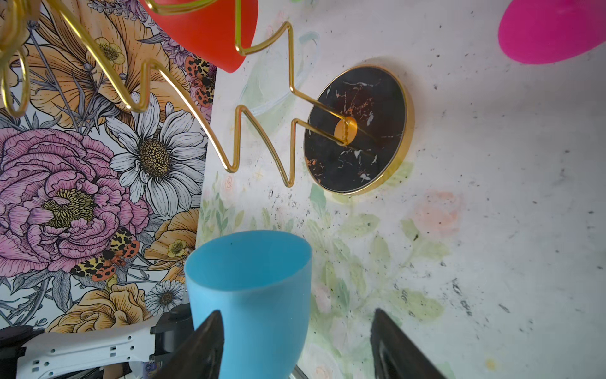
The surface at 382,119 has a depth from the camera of 24.5 centimeters.
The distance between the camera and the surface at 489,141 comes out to 19.3 centimeters.
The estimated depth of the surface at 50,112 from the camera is 48.6 centimeters.
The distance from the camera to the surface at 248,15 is 21.4 centimeters.
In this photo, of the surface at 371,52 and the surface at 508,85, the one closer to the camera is the surface at 508,85.
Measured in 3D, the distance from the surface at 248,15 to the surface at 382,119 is 17.4 centimeters.
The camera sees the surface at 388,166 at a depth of 23.7 centimeters.
